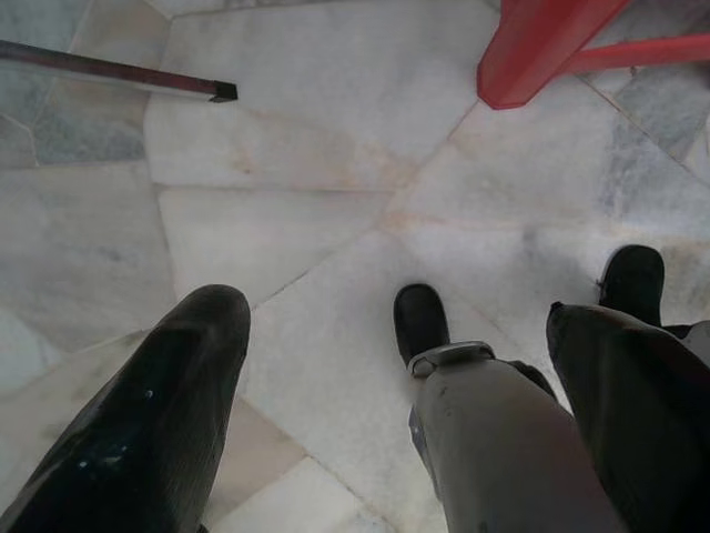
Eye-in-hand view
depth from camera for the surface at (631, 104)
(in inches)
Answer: It's 23.0 inches away.
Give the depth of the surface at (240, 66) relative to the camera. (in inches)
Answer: I'd say 24.3 inches.
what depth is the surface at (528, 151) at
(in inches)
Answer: Somewhere near 23.6 inches.
